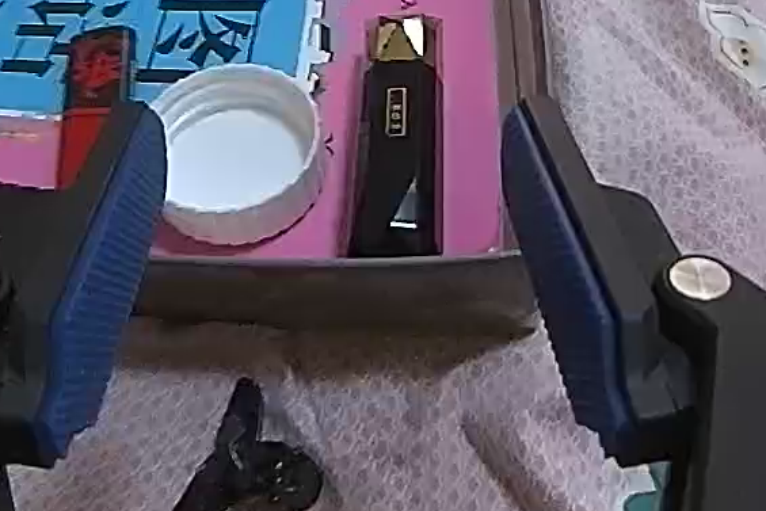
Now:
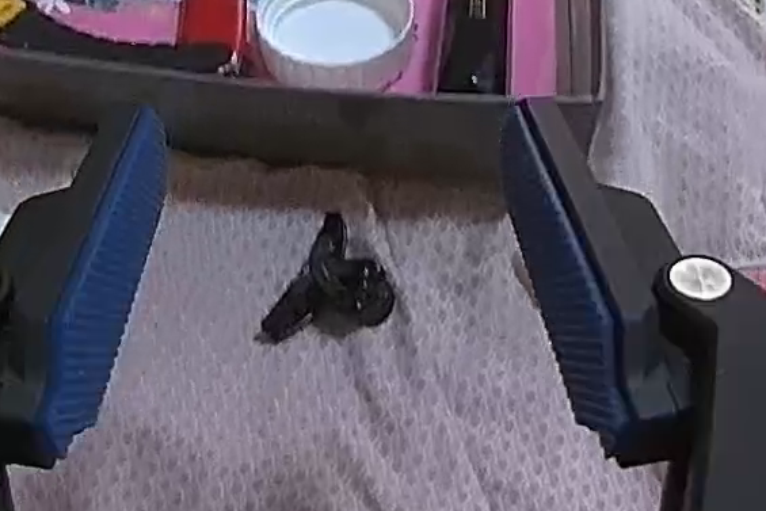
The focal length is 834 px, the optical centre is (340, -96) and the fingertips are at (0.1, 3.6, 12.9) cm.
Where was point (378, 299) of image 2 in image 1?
[300, 484]
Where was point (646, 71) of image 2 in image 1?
[613, 172]
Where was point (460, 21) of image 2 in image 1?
[376, 140]
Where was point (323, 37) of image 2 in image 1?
[221, 161]
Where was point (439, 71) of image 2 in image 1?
[354, 207]
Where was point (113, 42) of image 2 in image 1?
out of view
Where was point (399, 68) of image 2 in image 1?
[311, 198]
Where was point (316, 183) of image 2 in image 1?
[224, 344]
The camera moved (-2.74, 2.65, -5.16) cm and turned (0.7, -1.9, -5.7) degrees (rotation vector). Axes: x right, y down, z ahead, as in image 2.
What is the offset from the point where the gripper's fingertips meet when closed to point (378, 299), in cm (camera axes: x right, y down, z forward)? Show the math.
Same point in image 1: (300, 484)
Lens distortion: too large to triangulate
Estimated depth ~ 20.9 cm
Right of the camera ~ 1.0 cm
Down from the camera ~ 10.7 cm
Offset = (right, down, depth) - fingertips = (1.0, 10.7, 20.9) - (0.1, 3.6, 12.9) = (0.9, 7.1, 8.0) cm
Is that point where the fingertips would close? no
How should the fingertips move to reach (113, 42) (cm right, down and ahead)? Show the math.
Same point in image 1: out of view, so can't triangulate
Estimated depth ~ 27.6 cm
Right of the camera ~ -7.8 cm
Down from the camera ~ 4.7 cm
Offset = (right, down, depth) - fingertips = (-7.8, 4.7, 27.6) - (0.1, 3.6, 12.9) = (-7.9, 1.1, 14.7) cm
Is that point where the fingertips would close? no
